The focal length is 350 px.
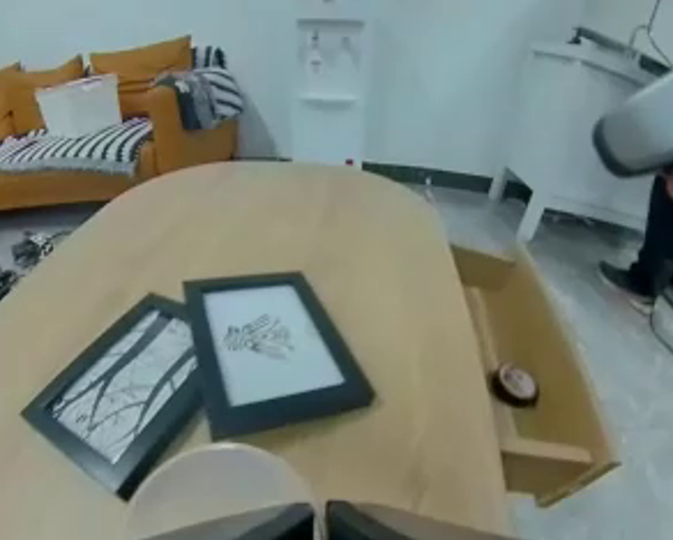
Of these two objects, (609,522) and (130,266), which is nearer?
(130,266)

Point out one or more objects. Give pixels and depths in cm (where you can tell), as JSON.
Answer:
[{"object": "orange sofa", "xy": [74, 190], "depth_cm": 117.1}, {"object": "cup", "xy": [201, 478]}]

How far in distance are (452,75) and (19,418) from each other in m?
1.85

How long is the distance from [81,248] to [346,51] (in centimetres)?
122.3

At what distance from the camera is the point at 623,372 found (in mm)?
842

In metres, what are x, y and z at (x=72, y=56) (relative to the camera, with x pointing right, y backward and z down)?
(-1.290, -1.422, -1.150)

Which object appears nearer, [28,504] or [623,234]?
[28,504]

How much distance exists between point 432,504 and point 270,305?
19.6 cm

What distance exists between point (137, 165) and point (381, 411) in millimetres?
1231

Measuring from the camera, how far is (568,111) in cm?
117.3

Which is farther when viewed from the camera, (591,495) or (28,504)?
(591,495)

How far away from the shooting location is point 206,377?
0.21 meters

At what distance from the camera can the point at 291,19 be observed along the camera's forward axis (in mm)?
1181

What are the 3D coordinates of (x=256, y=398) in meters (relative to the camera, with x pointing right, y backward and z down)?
(-0.051, -0.209, 0.081)

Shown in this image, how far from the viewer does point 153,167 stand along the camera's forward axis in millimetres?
1132

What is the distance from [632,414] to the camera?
2.369 ft

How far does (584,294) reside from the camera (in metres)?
1.15

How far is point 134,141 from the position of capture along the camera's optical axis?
1119 mm
